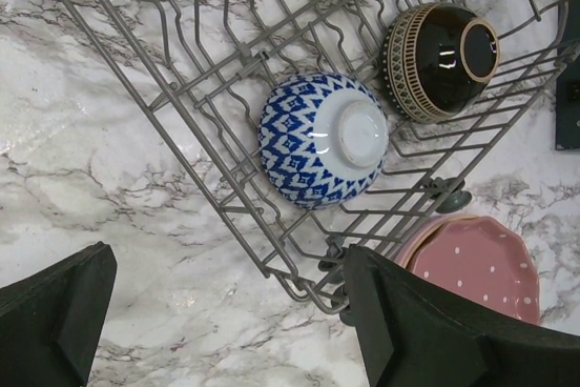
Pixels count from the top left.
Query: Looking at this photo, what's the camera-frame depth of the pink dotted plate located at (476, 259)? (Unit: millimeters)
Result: 421mm
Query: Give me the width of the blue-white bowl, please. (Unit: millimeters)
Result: 98mm
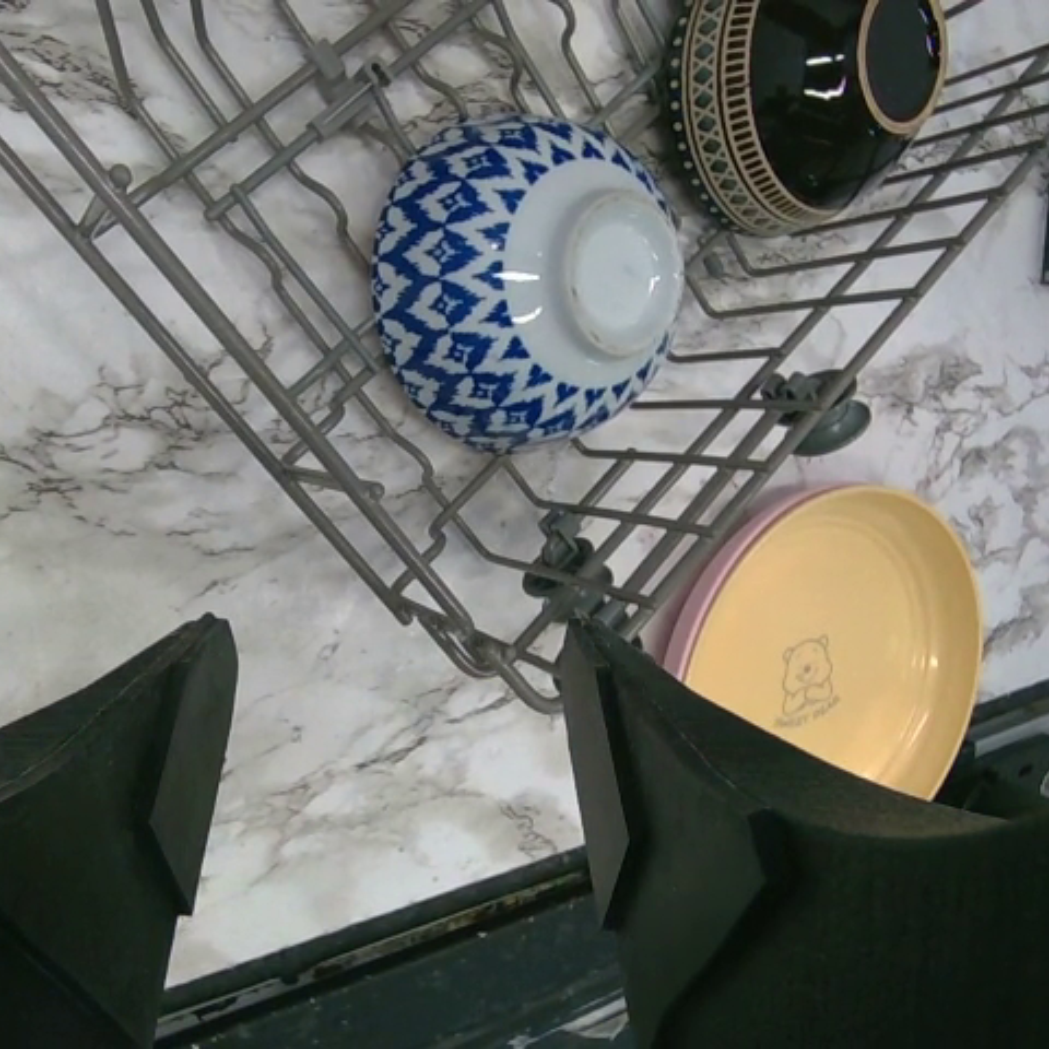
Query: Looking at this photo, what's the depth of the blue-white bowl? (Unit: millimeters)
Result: 252mm
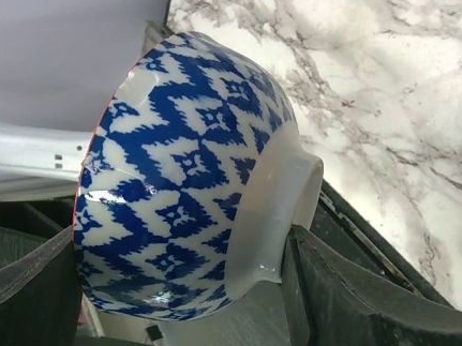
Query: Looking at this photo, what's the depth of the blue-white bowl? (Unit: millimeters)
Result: 119mm
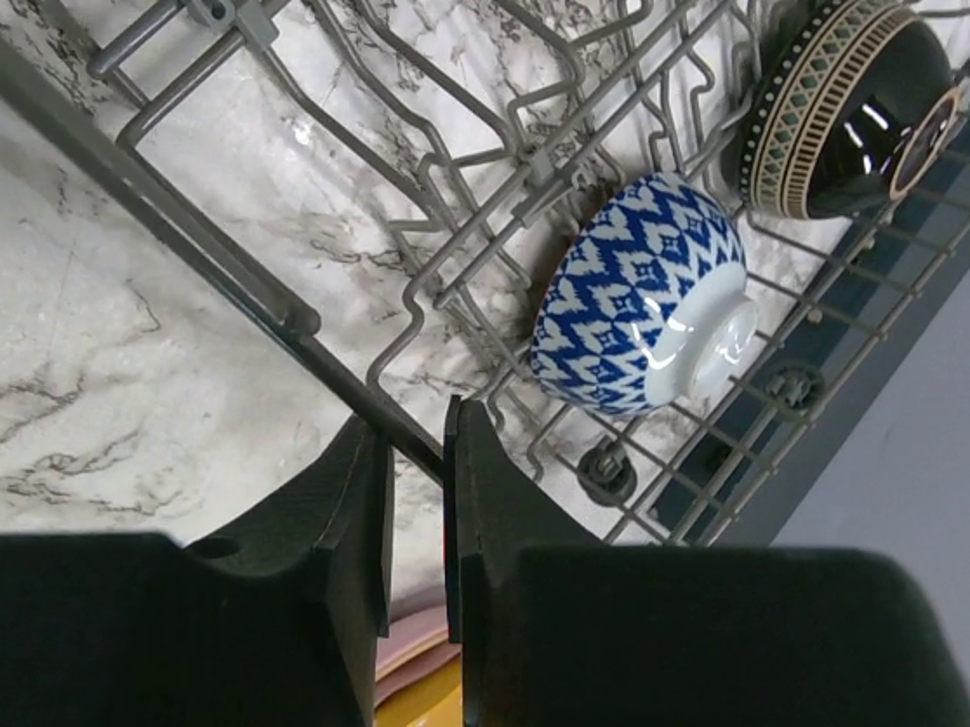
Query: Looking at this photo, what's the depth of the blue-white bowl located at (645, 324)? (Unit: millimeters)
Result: 260mm
